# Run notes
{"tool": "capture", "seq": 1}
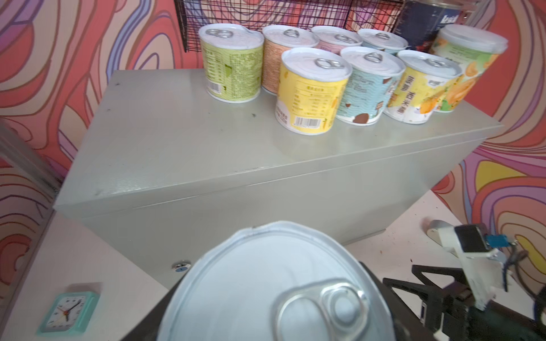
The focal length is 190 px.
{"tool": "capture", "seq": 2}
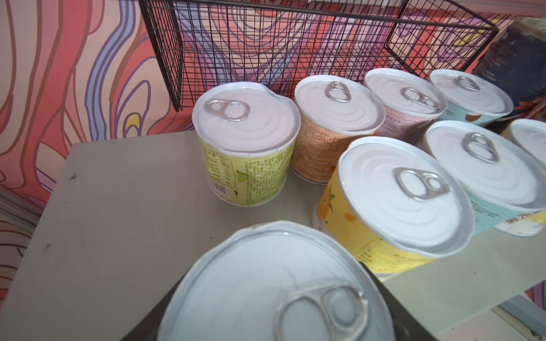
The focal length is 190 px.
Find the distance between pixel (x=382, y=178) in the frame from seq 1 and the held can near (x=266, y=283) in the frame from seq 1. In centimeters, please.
roughly 27.0 centimeters
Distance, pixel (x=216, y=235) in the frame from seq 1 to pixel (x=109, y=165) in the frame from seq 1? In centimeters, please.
roughly 13.5 centimeters
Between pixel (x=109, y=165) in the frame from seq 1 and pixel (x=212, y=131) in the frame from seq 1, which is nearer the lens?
pixel (x=109, y=165) in the frame from seq 1
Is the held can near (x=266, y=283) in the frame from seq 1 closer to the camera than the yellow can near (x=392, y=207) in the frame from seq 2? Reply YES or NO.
YES
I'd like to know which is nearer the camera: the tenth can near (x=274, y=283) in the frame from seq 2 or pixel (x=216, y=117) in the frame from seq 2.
the tenth can near (x=274, y=283) in the frame from seq 2
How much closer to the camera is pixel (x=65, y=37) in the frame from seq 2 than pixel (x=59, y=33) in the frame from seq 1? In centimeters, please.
9.1 centimeters
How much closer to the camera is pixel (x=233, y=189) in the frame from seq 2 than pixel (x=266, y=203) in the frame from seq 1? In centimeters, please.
8.0 centimeters
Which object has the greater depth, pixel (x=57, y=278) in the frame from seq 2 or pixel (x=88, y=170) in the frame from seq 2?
pixel (x=88, y=170) in the frame from seq 2
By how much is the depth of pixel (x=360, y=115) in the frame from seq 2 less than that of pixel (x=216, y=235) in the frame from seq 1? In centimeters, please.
9.5 centimeters
